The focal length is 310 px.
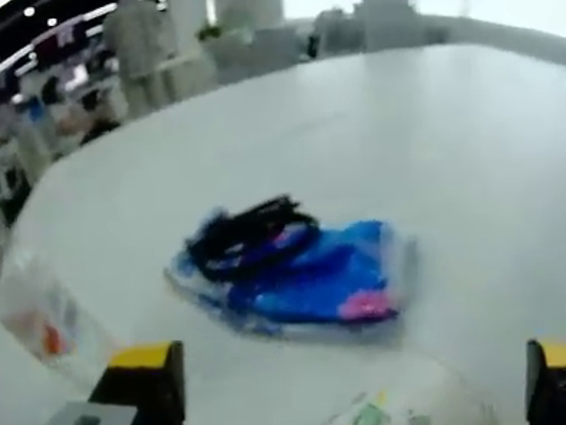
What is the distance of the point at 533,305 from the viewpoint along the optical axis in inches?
6.95

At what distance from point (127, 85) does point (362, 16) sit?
1.910 meters

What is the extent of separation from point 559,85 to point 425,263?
1.054m

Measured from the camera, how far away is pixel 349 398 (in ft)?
0.554

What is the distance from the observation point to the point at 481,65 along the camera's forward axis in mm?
901

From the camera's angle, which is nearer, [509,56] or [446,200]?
[446,200]

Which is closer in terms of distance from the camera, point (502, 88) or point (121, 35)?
point (502, 88)

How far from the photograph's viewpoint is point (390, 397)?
0.115m

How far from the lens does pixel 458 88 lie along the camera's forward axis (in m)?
0.641

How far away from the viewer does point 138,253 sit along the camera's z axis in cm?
33.7

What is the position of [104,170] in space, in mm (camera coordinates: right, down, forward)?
(-406, -93, 595)

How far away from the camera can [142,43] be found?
6.722ft

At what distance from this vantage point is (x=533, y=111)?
0.486m

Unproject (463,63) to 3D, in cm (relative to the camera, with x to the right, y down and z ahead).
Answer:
(64.7, -57.8, 90.8)

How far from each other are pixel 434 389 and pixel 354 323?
8.7 cm

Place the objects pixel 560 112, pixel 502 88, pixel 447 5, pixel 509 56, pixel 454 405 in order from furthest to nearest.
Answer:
pixel 447 5, pixel 509 56, pixel 502 88, pixel 560 112, pixel 454 405

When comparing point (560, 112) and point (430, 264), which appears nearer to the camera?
point (430, 264)

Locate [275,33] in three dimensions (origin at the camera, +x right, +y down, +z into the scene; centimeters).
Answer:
(-8.4, -90.7, 137.9)

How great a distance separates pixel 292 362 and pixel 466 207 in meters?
0.242

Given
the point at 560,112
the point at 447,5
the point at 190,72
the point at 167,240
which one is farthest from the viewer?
the point at 190,72

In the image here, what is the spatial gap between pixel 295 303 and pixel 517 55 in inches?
74.97

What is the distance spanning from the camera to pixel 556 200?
26.1 cm

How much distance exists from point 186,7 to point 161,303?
18.680 feet
